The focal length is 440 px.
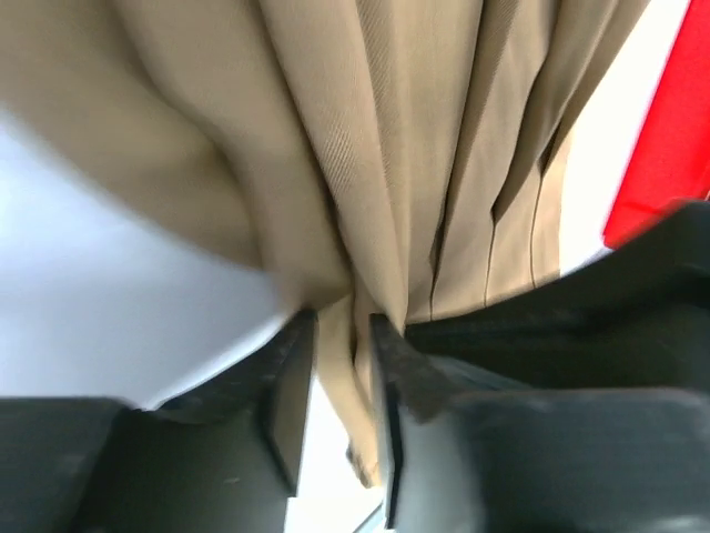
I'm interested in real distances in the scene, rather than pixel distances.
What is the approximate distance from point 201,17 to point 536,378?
122mm

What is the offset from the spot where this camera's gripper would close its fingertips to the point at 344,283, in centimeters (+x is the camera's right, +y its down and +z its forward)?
(0.1, -1.2, 0.8)

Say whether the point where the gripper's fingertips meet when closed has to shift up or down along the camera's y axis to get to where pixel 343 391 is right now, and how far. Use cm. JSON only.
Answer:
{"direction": "down", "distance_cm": 3.6}

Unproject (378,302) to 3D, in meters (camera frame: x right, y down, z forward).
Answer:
(0.007, 0.010, 0.153)

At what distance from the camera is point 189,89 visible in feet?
0.31

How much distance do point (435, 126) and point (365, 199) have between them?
5.4 cm

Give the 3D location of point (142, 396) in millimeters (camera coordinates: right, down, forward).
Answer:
(-63, 36, 127)

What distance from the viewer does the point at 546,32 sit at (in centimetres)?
17.3

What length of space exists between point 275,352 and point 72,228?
2.07 inches

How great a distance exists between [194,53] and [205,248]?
5.0 cm

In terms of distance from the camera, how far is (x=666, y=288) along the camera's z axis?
9.6cm

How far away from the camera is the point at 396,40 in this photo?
4.89 inches

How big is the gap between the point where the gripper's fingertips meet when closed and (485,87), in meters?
0.10

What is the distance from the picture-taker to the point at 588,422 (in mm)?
33

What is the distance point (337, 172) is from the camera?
0.12 metres

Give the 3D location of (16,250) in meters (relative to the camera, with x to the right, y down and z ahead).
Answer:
(-0.070, -0.005, 0.088)

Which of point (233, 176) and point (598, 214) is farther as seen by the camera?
point (598, 214)

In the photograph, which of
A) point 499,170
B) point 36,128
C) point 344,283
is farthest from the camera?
point 499,170

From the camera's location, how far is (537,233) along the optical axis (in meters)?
0.28

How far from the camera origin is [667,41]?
0.36 metres

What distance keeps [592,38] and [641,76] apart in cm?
23.1

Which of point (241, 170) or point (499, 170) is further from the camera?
point (499, 170)

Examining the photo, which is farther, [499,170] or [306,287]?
[499,170]

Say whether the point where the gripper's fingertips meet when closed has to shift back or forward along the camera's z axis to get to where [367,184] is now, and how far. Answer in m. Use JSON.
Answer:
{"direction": "back", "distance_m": 0.024}

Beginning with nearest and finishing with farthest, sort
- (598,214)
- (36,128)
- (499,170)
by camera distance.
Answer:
(36,128), (499,170), (598,214)

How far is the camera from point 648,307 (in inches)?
3.92
